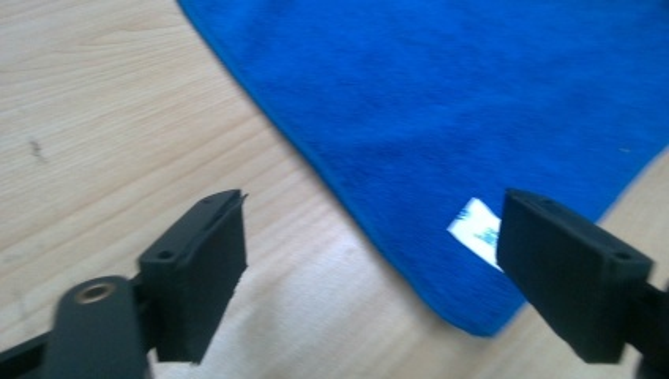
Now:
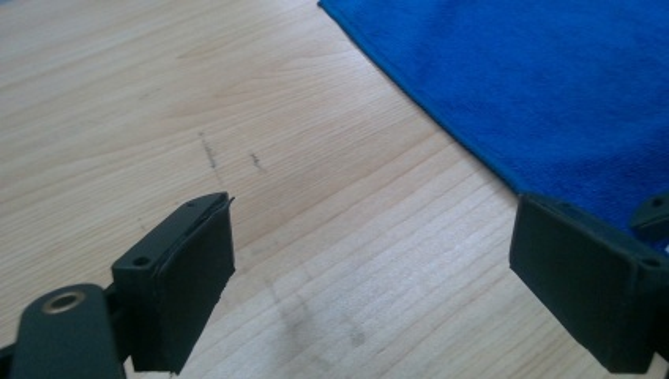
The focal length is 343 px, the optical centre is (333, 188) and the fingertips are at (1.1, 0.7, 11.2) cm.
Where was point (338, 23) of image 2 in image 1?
out of view
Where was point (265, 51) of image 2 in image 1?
[79, 21]
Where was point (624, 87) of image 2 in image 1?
[445, 72]
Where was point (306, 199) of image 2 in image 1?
[91, 193]
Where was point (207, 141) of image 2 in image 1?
out of view
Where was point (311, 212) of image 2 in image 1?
[93, 207]
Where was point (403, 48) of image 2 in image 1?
[235, 24]
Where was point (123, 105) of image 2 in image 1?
out of view
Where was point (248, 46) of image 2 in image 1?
[58, 14]
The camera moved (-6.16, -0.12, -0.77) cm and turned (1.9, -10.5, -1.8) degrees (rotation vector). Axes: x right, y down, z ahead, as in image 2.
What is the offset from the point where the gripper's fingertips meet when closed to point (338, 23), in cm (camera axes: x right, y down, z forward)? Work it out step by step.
Match in image 1: out of view, so can't triangulate
Estimated depth ≈ 24.5 cm
Right of the camera = (x - centre x) × depth / focal length = (338 - 333) × 24.5 / 343 = 0.4 cm
Down from the camera = (y - centre y) × depth / focal length = (23 - 188) × 24.5 / 343 = -11.8 cm
From the fingertips = (right, down, depth) - fingertips = (0.4, -11.8, 24.5) - (1.1, 0.7, 11.2) = (-0.7, -12.5, 13.3) cm
Would closing now pinch that exact spot? no
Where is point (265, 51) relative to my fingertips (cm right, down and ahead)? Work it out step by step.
Match in image 1: (79, 21)
Lens distortion: small
Without the rotation = (79, 21) rotated by (-1.9, 10.5, 1.8) degrees = (173, 45)
Shift in x = 173 - 265 = -92 px
Pixels from centre = 173 - 333 = -160 px
Depth = (focal length × move right - pixels from centre × move ahead) / shift = (343 × (-6.16) - (-160) × (-0.77)) / (-92) = (-2112.88 - 123.2) / (-92) = -2236.08 / (-92) = 24.3 cm
Right of the camera = (x - centre x) × depth / focal length = (265 - 333) × 24.3 / 343 = -4.8 cm
Down from the camera = (y - centre y) × depth / focal length = (51 - 188) × 24.3 / 343 = -9.7 cm
From the fingertips = (right, down, depth) - fingertips = (-4.8, -9.7, 24.3) - (1.1, 0.7, 11.2) = (-5.9, -10.4, 13.1) cm
Would closing now pinch that exact spot? no
